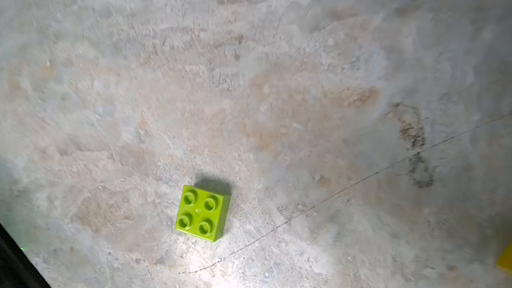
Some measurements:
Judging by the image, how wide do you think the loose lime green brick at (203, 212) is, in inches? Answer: Around 1.4 inches
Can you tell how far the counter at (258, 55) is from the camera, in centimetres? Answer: Around 21.1 centimetres
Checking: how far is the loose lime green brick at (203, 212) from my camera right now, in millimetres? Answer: Around 198 millimetres
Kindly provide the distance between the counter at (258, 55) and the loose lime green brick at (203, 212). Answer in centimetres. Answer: Around 11.7 centimetres
